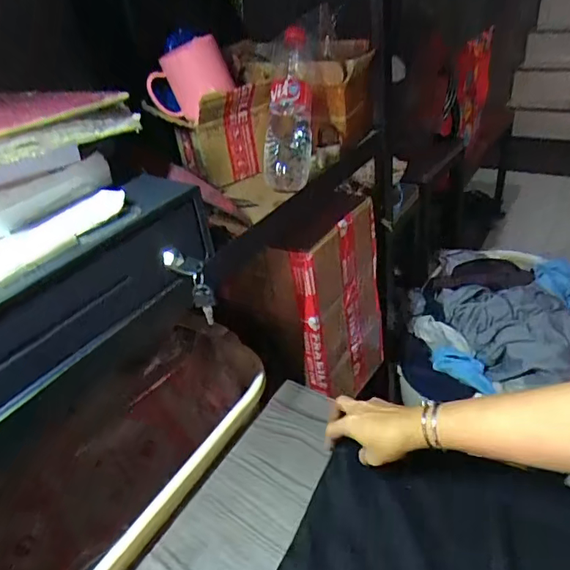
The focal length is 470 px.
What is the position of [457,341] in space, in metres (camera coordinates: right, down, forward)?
(0.411, 0.135, 1.129)

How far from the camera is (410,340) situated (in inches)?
46.06

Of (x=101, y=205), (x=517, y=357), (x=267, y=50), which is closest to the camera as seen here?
(x=101, y=205)

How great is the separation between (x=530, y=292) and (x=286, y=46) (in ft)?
2.743

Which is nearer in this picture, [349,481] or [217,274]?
[349,481]

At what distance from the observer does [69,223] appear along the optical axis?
413mm

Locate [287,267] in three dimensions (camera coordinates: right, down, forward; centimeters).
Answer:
(0.4, -2.6, 72.0)

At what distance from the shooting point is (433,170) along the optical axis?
127.1cm

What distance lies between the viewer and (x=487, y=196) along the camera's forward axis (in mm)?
2709

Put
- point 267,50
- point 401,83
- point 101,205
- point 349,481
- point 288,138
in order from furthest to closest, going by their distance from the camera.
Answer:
point 401,83 > point 267,50 > point 288,138 > point 349,481 > point 101,205

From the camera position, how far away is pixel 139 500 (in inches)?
28.27

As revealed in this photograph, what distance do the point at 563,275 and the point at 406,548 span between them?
991mm

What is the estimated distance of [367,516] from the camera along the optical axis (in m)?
0.537

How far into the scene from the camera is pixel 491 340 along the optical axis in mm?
1089

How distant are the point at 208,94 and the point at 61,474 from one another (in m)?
0.589

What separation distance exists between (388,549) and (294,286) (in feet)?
1.236

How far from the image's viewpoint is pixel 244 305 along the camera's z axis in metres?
0.839

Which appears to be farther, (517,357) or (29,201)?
(517,357)

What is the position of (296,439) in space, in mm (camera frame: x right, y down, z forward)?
(16, 213, 652)

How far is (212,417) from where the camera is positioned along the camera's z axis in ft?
2.451

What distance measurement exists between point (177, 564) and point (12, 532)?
0.294 metres

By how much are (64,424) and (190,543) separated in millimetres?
300

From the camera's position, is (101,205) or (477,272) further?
(477,272)
